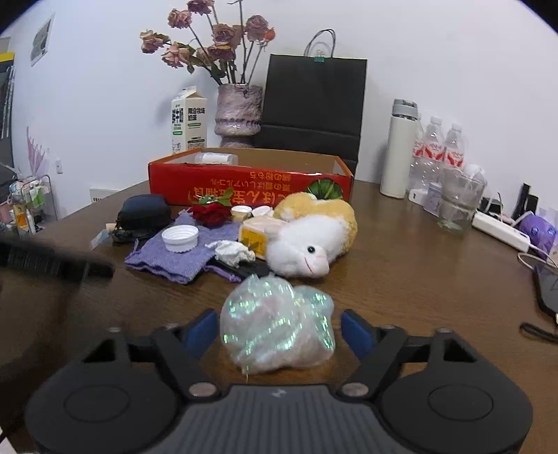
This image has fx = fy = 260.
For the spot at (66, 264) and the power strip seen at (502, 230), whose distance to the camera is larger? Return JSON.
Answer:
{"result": "power strip seen at (502, 230)"}
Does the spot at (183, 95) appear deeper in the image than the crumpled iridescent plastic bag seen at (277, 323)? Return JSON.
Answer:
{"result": true}
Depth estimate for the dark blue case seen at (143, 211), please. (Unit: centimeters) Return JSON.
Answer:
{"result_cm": 28}
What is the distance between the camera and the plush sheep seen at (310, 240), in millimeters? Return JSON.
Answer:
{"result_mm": 229}
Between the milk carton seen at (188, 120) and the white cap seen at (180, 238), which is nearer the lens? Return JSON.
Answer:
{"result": "white cap"}
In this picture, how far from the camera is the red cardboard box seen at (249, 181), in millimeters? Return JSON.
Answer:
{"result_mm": 371}
